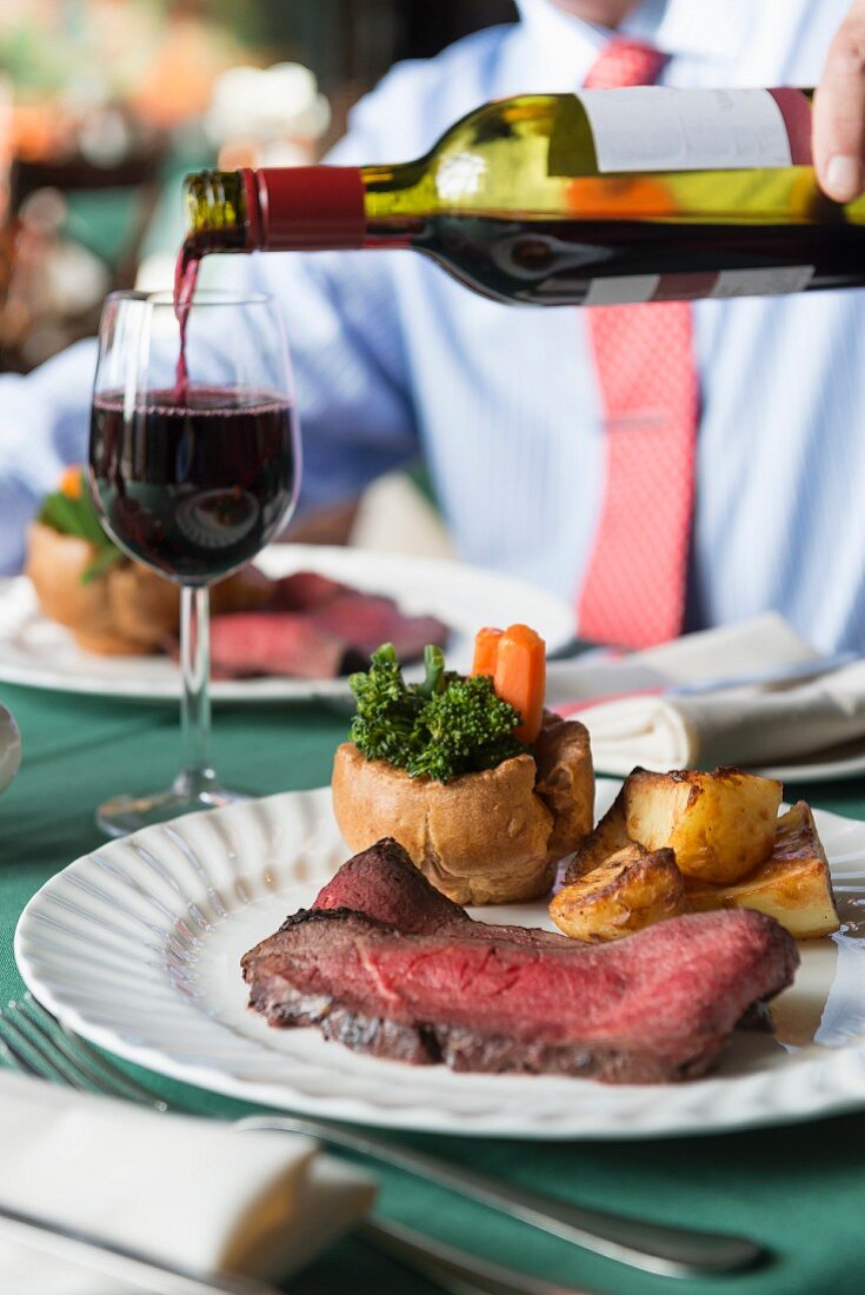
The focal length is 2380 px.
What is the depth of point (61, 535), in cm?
105.4
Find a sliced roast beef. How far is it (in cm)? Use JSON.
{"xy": [514, 985], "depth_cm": 61.8}
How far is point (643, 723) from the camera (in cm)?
87.9
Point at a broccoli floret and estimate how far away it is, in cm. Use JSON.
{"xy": [431, 719], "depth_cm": 74.6}
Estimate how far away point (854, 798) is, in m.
0.868
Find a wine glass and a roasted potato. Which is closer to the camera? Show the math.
Wine glass: pixel (191, 478), depth ≈ 84.9 cm
Roasted potato: pixel (705, 818), depth ≈ 70.9 cm
Compare the depths: 70.9 < 84.9
Closer: roasted potato
